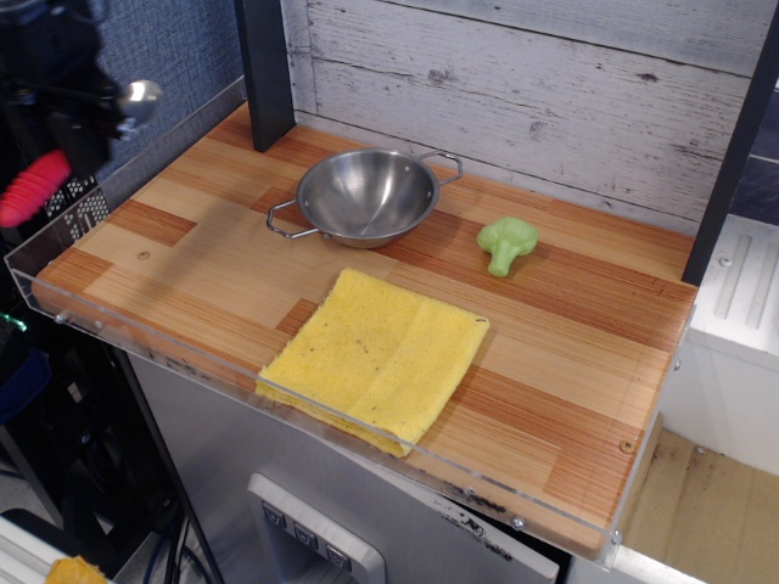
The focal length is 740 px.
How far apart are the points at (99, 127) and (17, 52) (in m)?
0.050
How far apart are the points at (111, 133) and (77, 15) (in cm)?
6.1
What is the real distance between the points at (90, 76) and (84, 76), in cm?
0.3
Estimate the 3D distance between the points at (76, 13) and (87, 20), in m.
0.008
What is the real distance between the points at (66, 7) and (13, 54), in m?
0.035
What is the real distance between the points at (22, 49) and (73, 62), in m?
0.029
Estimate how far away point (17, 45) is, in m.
0.362
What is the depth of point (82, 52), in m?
0.392
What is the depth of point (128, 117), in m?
0.389
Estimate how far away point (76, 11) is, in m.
0.379
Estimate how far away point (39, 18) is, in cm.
35.9
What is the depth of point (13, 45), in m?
0.363
